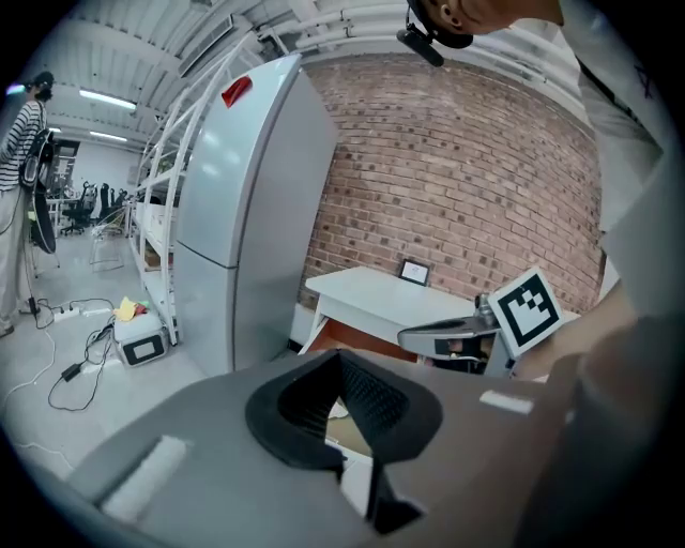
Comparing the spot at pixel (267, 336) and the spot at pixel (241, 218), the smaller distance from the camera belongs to the spot at pixel (241, 218).
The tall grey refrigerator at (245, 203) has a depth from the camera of 0.458 m.
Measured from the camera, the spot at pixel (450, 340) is 0.158 m away.
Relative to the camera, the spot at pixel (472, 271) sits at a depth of 0.723 m.
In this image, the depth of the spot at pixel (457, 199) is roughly 0.713 m.
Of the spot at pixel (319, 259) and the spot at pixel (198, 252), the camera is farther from the spot at pixel (319, 259).
